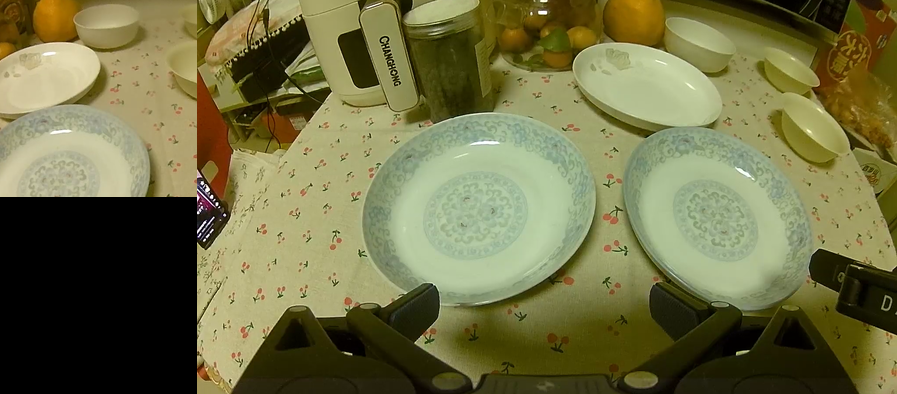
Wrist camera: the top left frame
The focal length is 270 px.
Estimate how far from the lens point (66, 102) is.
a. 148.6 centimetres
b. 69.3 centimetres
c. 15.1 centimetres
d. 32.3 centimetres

d.

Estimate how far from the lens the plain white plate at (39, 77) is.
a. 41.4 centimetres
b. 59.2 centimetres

a.

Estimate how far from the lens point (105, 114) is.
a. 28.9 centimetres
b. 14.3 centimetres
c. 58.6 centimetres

a.

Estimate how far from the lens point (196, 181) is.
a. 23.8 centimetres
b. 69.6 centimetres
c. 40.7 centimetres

a.

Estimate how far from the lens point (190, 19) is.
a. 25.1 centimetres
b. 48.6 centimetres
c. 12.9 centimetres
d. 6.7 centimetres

b.

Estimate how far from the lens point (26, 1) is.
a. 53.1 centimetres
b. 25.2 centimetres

a.

